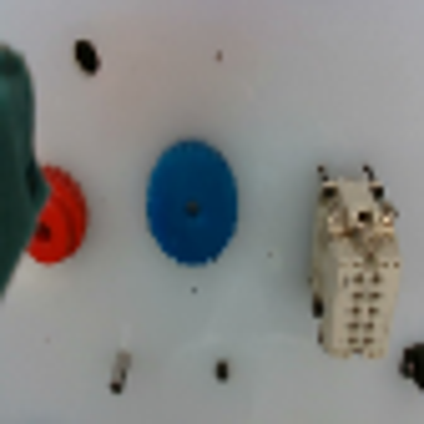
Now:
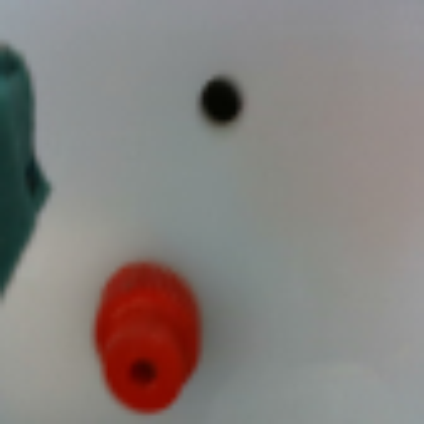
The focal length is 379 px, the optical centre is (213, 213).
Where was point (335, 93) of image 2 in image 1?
out of view
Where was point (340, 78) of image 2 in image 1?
out of view
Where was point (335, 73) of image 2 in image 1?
out of view
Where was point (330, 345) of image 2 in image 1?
out of view
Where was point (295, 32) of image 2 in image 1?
out of view
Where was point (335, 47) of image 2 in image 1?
out of view
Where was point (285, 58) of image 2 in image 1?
out of view
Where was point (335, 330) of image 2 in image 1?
out of view
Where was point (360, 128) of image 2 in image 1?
out of view
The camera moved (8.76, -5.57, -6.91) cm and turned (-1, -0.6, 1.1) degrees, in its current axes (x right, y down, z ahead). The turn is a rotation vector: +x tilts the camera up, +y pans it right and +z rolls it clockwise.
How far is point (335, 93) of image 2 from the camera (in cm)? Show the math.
Match in image 1: out of view, so can't triangulate
Estimated depth ≈ 28.0 cm
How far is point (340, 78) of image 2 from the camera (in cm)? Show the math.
Match in image 1: out of view, so can't triangulate
Estimated depth ≈ 27.7 cm
